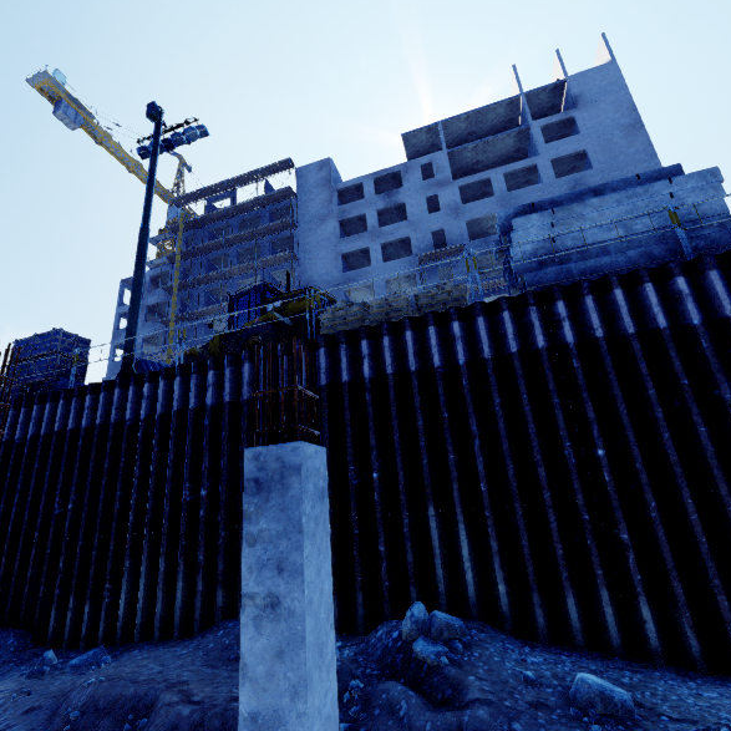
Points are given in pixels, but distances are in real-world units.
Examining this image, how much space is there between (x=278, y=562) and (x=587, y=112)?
149 ft

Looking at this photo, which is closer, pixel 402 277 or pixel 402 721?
pixel 402 721

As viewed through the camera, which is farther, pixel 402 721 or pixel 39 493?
pixel 39 493

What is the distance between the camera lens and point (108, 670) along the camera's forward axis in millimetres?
6799

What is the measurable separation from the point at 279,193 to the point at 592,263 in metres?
40.2

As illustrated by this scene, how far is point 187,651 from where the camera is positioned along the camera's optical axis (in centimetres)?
696

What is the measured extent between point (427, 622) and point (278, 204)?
147 feet

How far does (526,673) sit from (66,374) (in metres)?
15.2

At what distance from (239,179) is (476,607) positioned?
48.9 m

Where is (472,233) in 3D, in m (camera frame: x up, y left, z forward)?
(12.83, -10.33, 38.75)

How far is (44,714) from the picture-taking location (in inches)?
237

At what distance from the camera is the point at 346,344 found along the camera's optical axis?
8.96 meters

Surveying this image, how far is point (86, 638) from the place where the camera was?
8726 millimetres

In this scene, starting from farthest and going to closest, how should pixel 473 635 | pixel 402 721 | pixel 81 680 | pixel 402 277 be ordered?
pixel 402 277
pixel 81 680
pixel 473 635
pixel 402 721

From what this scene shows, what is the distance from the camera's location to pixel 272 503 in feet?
11.9

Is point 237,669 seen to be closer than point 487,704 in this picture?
No

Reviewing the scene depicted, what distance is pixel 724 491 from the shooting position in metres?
6.22

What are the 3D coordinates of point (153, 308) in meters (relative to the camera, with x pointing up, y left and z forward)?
(6.85, 25.29, 46.95)

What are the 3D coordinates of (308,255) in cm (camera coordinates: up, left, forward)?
(1118, 589, 4037)

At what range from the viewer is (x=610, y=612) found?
6.19 m

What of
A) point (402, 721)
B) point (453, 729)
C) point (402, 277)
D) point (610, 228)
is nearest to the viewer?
point (453, 729)

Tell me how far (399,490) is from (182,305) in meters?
45.1

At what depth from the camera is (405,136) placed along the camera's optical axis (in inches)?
1640
